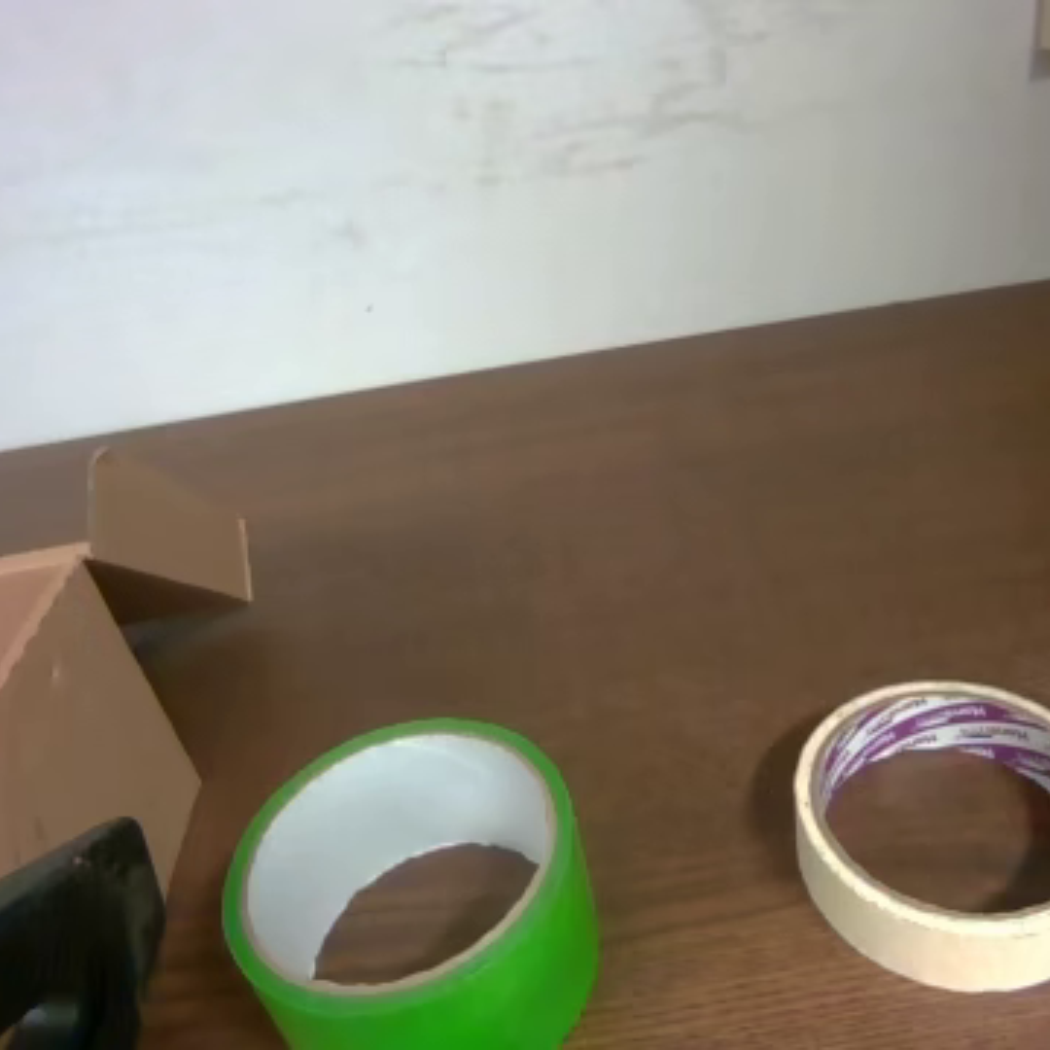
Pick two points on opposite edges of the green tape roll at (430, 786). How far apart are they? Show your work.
Physical size: about 9.1 cm
Edge pixels: (226, 885), (587, 885)
Size in pixels = 587 - 226 = 361 px
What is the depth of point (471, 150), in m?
0.54
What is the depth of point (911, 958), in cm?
24.0
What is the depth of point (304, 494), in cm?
50.3
